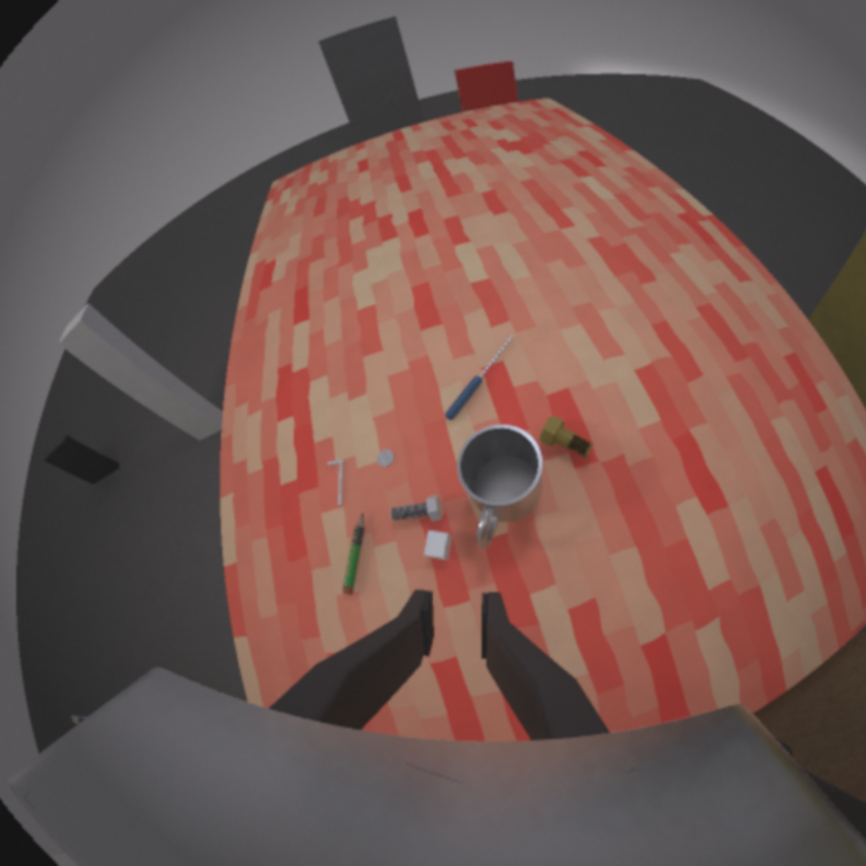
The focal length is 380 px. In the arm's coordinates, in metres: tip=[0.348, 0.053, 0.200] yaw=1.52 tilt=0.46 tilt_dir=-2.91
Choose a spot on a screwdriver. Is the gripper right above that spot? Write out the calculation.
Screwdriver: at (469, 390)
Spot straight below the gripper: (509, 600)
Error right in the picture ≈ -0.046 m
Error up in the picture ≈ 0.244 m
Picture right, in the arm's axes = (cos(yaw), sin(yaw)) = (cos(1.52), sin(1.52)) = (0.051, 0.999)
Picture up, in the arm's axes = (-sin(yaw), cos(yaw)) = (-0.999, 0.051)
Move = error right × picture right + error up × picture up = -0.046 × (0.051, 0.999) + 0.244 × (-0.999, 0.051) = (-0.246, -0.034) m
Target = tip + move = (0.348, 0.053) + (-0.246, -0.034) = (0.102, 0.019) m
Length of the move = √((-0.246)² + (-0.034)²) = 0.248 m
Lined up (within 0.02 m)? 0.248 ≥ 0.02, so no
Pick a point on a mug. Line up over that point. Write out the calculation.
Mug: at (501, 477)
Spot straight below the gripper: (509, 600)
Error right in the picture ≈ -0.009 m
Error up in the picture ≈ 0.136 m
Picture right, in the arm's axes = (cos(yaw), sin(yaw)) = (cos(1.52), sin(1.52)) = (0.051, 0.999)
Picture up, in the arm's axes = (-sin(yaw), cos(yaw)) = (-0.999, 0.051)
Move = error right × picture right + error up × picture up = -0.009 × (0.051, 0.999) + 0.136 × (-0.999, 0.051) = (-0.136, -0.002) m
Target = tip + move = (0.348, 0.053) + (-0.136, -0.002) = (0.212, 0.051) m
Length of the move = √((-0.136)² + (-0.002)²) = 0.136 m
Lined up to begin with (within 0.02 m)? 0.136 ≥ 0.02, so no
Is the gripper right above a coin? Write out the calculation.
Coin: at (385, 457)
Spot straight below the gripper: (509, 600)
Error right in the picture ≈ -0.150 m
Error up in the picture ≈ 0.164 m
Picture right, in the arm's axes = (cos(yaw), sin(yaw)) = (cos(1.52), sin(1.52)) = (0.051, 0.999)
Picture up, in the arm's axes = (-sin(yaw), cos(yaw)) = (-0.999, 0.051)
Move = error right × picture right + error up × picture up = -0.150 × (0.051, 0.999) + 0.164 × (-0.999, 0.051) = (-0.171, -0.141) m
Target = tip + move = (0.348, 0.053) + (-0.171, -0.141) = (0.177, -0.088) m
Length of the move = √((-0.171)² + (-0.141)²) = 0.222 m
Lined up (within 0.02 m)? 0.222 ≥ 0.02, so no
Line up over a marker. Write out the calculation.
Marker: at (353, 557)
Spot straight below the gripper: (509, 600)
Error right in the picture ≈ -0.175 m
Error up in the picture ≈ 0.040 m
Picture right, in the arm's axes = (cos(yaw), sin(yaw)) = (cos(1.52), sin(1.52)) = (0.051, 0.999)
Picture up, in the arm's axes = (-sin(yaw), cos(yaw)) = (-0.999, 0.051)
Move = error right × picture right + error up × picture up = -0.175 × (0.051, 0.999) + 0.040 × (-0.999, 0.051) = (-0.049, -0.173) m
Target = tip + move = (0.348, 0.053) + (-0.049, -0.173) = (0.299, -0.120) m
Length of the move = √((-0.049)² + (-0.173)²) = 0.180 m
Lined up to begin with (within 0.02 m)? 0.180 ≥ 0.02, so no
